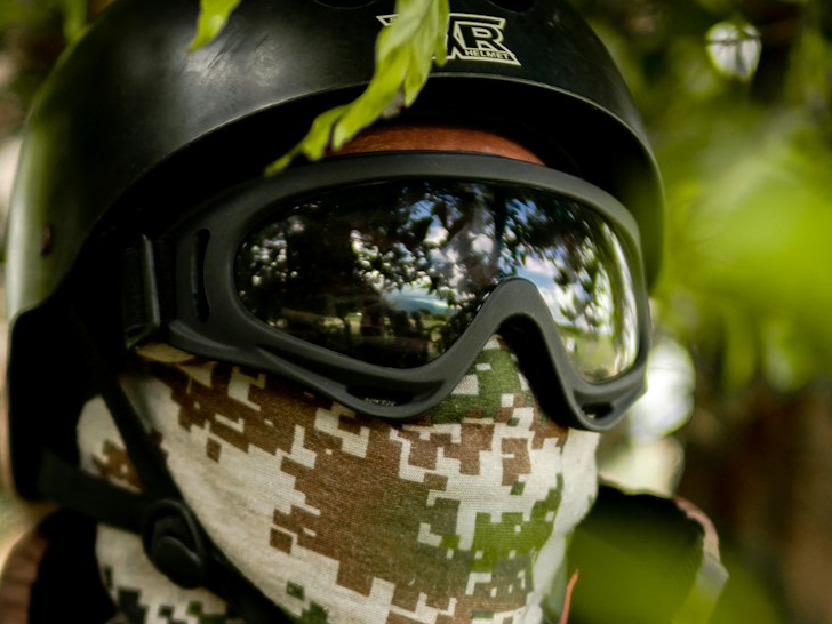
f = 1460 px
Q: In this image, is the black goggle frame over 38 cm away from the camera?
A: yes
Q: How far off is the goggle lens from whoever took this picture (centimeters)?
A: 56.2
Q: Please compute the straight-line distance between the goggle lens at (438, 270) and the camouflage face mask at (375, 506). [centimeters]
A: 9.5
